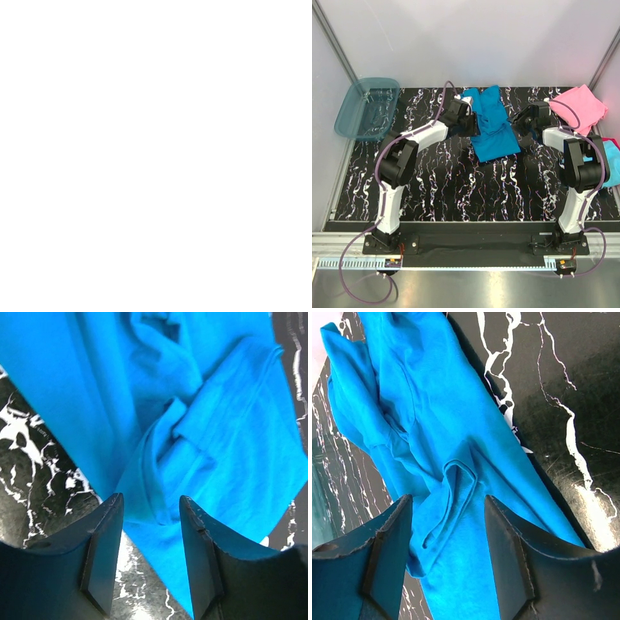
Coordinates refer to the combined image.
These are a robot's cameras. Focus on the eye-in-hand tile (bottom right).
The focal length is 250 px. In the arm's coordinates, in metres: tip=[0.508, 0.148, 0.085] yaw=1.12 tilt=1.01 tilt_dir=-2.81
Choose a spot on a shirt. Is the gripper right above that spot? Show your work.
Shirt: at (434, 427)
Spot straight below the gripper: (507, 483)
Offset right in the image ~ -0.085 m
Offset up in the image ~ 0.037 m
Image right, in the arm's axes = (cos(yaw), sin(yaw)) = (cos(1.12), sin(1.12)) = (0.436, 0.900)
Image up, in the arm's axes = (-sin(yaw), cos(yaw)) = (-0.900, 0.436)
Move = offset right * image right + offset up * image up = -0.085 * (0.436, 0.900) + 0.037 * (-0.900, 0.436) = (-0.070, -0.060) m
Target = tip + move = (0.508, 0.148) + (-0.070, -0.060) = (0.438, 0.088) m
Length of the move = sqrt((-0.070)**2 + (-0.060)**2) = 0.092 m
Lined up (within 0.02 m)? 0.092 >= 0.02, so no
